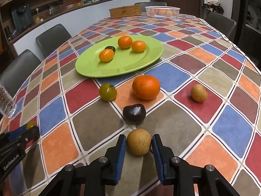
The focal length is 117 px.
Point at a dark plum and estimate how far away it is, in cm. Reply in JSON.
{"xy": [134, 115], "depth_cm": 14.2}
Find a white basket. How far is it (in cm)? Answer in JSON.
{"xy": [162, 11], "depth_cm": 58.2}
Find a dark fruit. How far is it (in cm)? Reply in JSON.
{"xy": [110, 47], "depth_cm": 25.9}
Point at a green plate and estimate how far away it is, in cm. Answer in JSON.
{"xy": [137, 64], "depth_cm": 21.8}
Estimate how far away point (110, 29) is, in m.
0.495
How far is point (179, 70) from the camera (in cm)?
22.0
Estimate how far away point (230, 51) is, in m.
0.290
